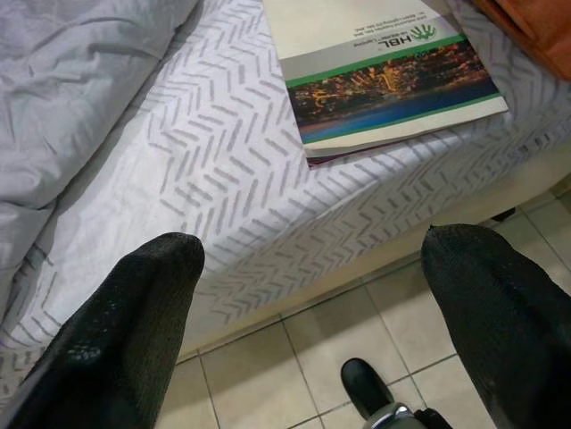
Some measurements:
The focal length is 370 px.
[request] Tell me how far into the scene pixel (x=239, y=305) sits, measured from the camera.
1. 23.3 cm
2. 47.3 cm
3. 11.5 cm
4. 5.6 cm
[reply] 2.
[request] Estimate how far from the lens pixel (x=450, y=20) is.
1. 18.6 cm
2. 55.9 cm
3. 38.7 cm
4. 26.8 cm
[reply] 3.
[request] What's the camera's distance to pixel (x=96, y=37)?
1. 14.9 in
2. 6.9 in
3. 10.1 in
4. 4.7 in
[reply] 1.
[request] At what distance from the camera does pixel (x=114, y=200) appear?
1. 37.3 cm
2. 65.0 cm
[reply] 1.
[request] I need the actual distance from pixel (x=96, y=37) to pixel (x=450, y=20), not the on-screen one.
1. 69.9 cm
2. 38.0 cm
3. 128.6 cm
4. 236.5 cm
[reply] 2.
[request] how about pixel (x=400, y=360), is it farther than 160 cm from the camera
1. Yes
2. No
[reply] 2.
